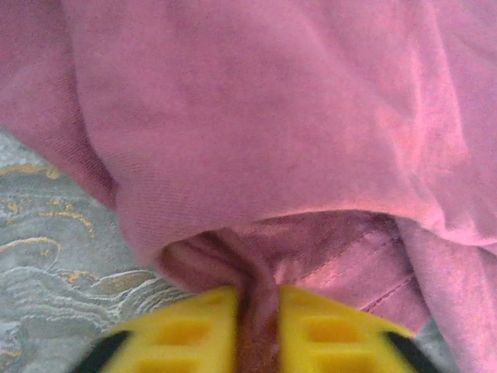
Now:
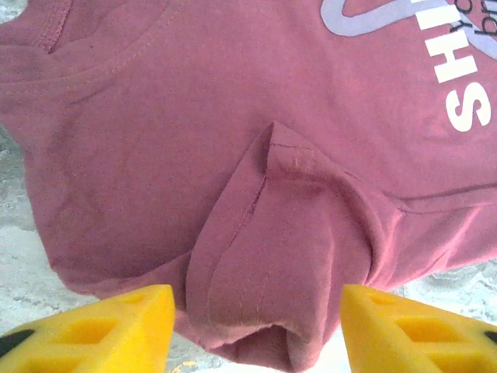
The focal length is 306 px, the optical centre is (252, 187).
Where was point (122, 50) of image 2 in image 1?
out of view
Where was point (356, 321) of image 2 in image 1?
on the gripper
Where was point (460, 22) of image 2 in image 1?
out of view
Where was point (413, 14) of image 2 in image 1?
out of view
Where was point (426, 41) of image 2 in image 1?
out of view
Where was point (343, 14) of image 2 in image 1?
out of view
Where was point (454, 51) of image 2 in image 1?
out of view
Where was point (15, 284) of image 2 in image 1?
out of view
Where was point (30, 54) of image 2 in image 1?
out of view
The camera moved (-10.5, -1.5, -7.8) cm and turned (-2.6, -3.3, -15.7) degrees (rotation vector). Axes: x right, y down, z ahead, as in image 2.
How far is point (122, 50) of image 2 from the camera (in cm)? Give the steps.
Match in image 1: out of view, so can't triangulate
Estimated depth ≈ 14.5 cm
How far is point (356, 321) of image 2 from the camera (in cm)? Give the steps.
Match in image 1: it moves with the camera, so can't triangulate
Estimated depth ≈ 8.0 cm
